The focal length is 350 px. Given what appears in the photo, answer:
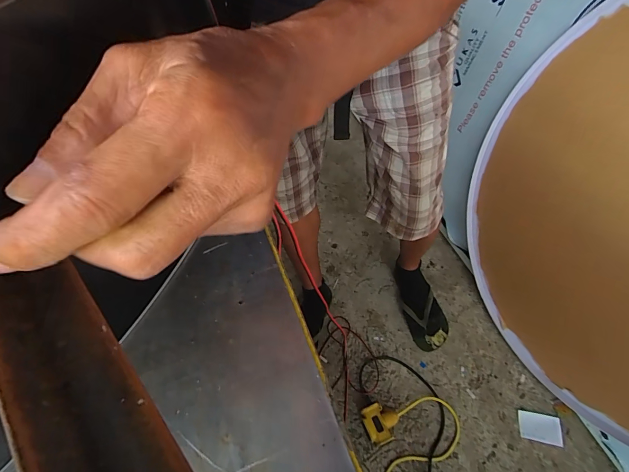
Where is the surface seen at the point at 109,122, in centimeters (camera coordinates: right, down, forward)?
(-7.6, -4.2, 12.8)

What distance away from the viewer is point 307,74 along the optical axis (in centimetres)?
18.5

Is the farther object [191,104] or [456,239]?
[456,239]

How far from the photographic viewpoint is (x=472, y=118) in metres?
0.954

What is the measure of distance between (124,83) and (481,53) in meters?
1.034

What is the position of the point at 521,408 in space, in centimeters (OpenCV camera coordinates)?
(51.0, 42.6, 85.2)

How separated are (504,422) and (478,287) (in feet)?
1.125

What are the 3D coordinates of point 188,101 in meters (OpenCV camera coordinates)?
(-0.039, -0.042, 0.107)

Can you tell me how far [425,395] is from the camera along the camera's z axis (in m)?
0.866

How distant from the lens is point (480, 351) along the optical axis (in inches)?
36.49

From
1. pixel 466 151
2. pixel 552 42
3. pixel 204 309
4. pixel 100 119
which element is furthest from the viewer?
pixel 466 151

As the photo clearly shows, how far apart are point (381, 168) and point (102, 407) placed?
559 millimetres

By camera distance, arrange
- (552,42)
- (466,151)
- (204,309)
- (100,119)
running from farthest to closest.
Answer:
(466,151)
(552,42)
(204,309)
(100,119)

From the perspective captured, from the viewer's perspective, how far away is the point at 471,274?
1021 millimetres

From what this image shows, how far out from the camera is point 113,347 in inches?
4.59

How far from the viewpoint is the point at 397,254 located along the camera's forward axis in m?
1.046

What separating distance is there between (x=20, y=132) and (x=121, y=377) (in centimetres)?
11.0

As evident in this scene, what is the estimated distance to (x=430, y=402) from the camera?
85.3 cm

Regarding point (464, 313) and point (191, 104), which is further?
point (464, 313)

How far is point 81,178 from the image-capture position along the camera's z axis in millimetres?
100

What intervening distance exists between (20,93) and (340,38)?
15.6 cm

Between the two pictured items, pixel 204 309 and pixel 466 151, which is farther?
pixel 466 151

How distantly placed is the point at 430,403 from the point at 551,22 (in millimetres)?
919
